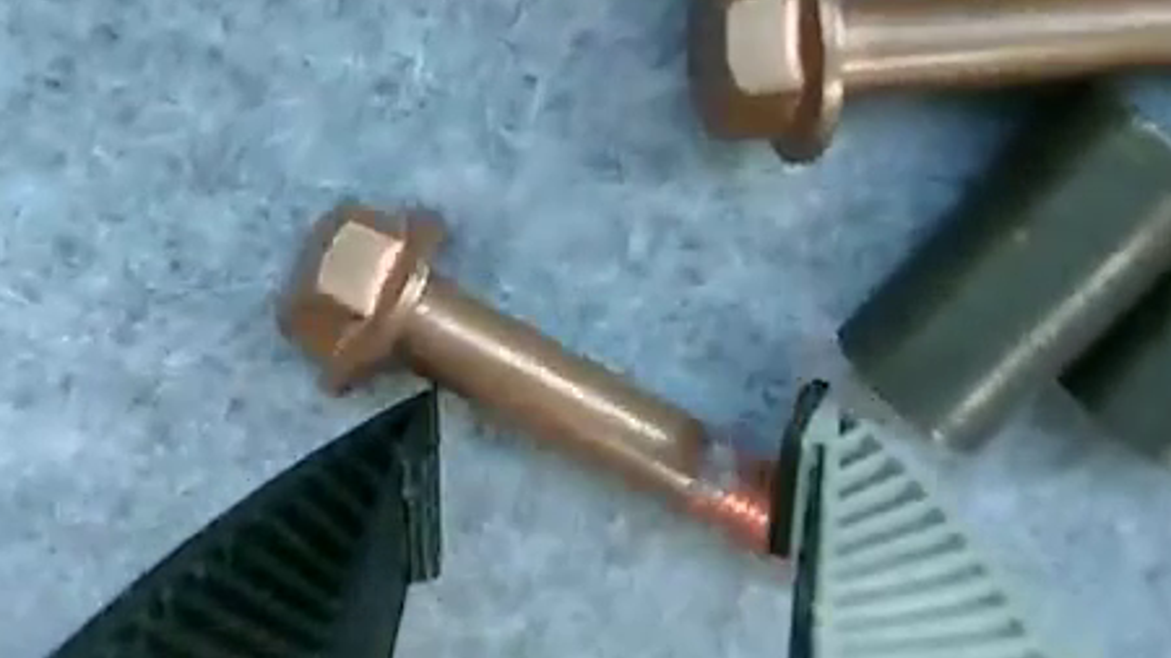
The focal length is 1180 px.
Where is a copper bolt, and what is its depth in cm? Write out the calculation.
Position in the image: (503, 362)
Edges: (296, 267), (701, 425)
Apparent size = √((701 − 296)² + (425 − 267)²) = 435 px
Real size ≈ 4.4 cm
Depth = focal length × real size ÷ apparent size = 1180 × 4.4 ÷ 435 = 11.9 cm
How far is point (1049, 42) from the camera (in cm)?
9.6
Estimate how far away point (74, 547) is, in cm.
12.7
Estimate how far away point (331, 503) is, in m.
0.11
